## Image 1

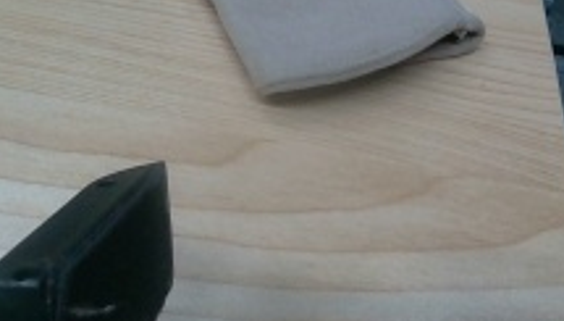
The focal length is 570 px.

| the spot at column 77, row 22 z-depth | 0.19 m |
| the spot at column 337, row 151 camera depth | 0.16 m |
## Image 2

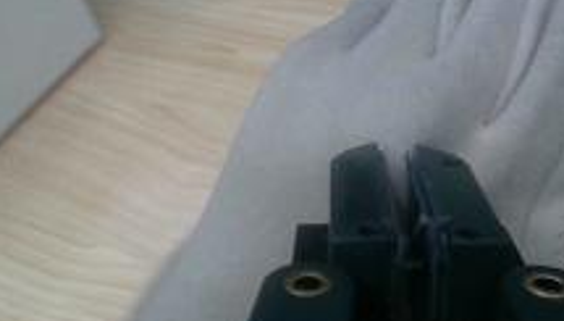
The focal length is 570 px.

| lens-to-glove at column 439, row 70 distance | 0.12 m |
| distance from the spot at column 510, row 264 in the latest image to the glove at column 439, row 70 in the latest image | 0.06 m |
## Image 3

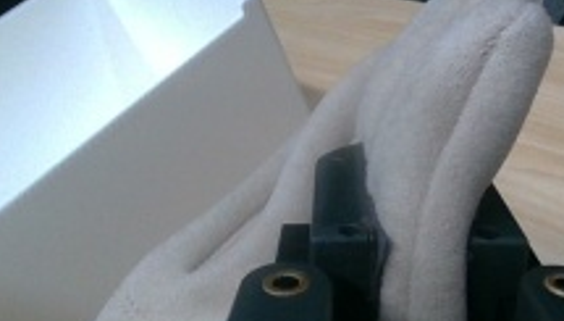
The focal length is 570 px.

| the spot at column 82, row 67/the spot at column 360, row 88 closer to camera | the spot at column 360, row 88 |
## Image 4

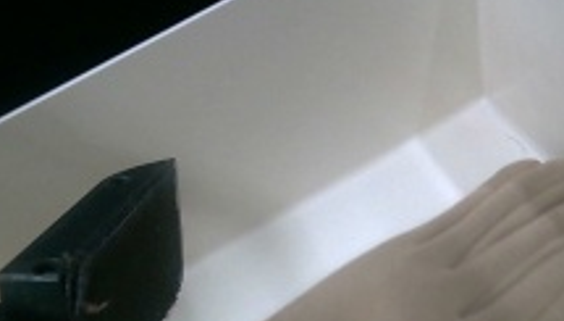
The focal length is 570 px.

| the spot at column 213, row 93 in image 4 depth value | 0.26 m |
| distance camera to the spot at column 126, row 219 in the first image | 0.08 m |
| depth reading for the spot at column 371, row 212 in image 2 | 0.08 m |
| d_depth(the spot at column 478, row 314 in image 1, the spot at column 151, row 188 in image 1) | 0.04 m |
